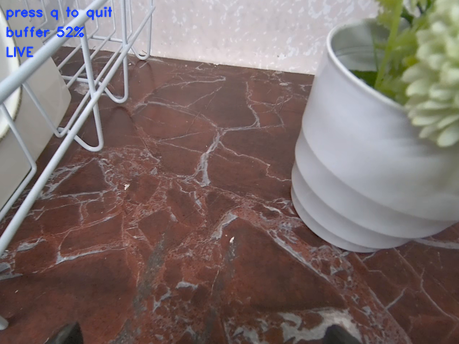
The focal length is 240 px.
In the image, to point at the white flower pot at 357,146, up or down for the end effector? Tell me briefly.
Up, in the image.

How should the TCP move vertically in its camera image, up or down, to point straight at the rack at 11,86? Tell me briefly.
The answer is up.

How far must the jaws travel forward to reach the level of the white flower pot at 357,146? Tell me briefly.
Estimated 6.1 cm.

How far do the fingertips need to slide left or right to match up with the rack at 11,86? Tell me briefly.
About 7.5 cm to the left, I think.

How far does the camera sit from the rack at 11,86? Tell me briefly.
It's 10.0 cm away.

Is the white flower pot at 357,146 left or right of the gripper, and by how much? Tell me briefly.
Close to 8.3 cm to the right.

